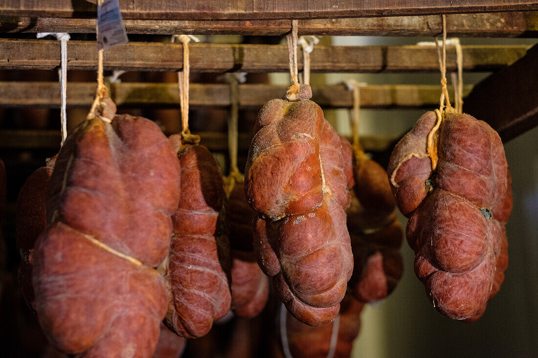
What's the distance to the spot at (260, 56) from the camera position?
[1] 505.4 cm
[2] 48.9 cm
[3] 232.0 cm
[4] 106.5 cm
4
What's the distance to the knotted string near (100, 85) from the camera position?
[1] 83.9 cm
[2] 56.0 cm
1
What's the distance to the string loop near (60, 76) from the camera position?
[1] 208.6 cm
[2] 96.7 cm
2
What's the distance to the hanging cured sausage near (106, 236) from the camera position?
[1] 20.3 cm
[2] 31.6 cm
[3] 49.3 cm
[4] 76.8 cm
4
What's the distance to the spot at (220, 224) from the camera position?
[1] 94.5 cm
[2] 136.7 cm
1
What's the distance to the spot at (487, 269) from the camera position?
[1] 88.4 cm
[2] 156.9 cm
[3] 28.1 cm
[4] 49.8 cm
1
